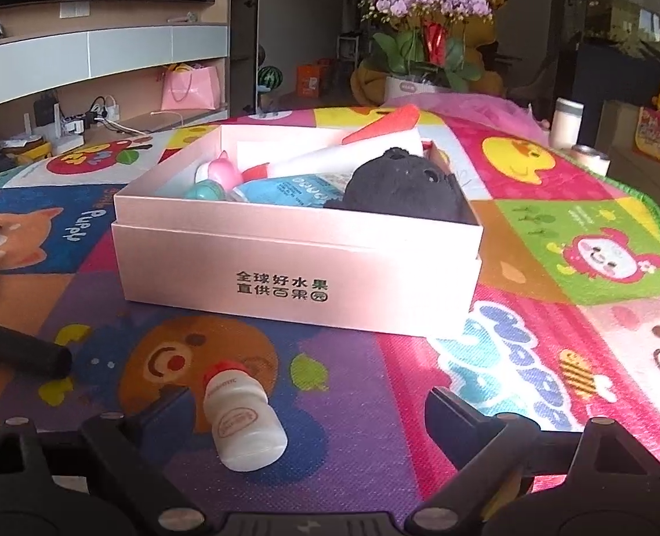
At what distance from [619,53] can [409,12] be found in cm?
142.4

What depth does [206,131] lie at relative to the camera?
1.856ft

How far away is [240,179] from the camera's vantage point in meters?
0.333

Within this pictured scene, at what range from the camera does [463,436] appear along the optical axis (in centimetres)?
10.1

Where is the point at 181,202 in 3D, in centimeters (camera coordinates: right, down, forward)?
(-7.5, -3.4, 20.9)

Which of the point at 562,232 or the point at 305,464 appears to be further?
the point at 562,232

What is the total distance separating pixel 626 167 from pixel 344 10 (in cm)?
517.0

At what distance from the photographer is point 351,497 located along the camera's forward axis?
0.146m

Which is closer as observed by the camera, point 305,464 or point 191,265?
point 305,464

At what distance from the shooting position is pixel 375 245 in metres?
0.209

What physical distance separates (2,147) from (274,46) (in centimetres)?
295.7

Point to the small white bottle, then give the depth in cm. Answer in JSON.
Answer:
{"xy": [245, 424], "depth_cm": 14.2}

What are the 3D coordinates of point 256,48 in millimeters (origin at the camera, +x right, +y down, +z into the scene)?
(-474, -1471, 2594)

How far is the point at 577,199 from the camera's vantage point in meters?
0.491

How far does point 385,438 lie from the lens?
0.172 m

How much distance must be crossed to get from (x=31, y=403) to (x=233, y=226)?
0.447ft

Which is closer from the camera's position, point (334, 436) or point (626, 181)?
point (334, 436)

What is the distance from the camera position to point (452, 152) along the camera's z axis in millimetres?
558
